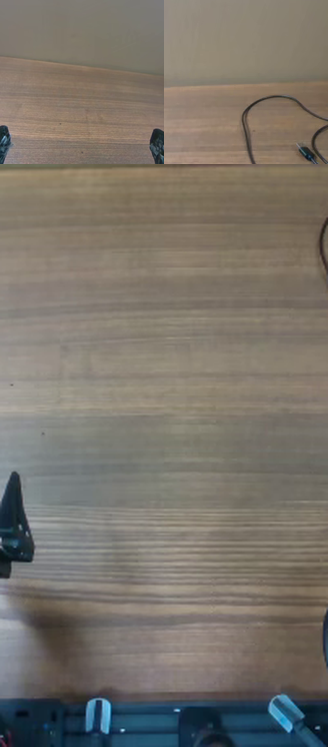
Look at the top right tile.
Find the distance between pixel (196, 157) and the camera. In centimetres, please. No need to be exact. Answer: Roughly 42 cm
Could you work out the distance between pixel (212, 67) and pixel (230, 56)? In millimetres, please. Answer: Roughly 46 mm
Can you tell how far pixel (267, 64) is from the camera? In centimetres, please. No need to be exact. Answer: Roughly 63 cm
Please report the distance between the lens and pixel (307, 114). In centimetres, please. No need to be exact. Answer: Roughly 50 cm
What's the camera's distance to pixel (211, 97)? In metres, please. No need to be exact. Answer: Roughly 0.59 m
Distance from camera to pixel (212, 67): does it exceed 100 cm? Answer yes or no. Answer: No
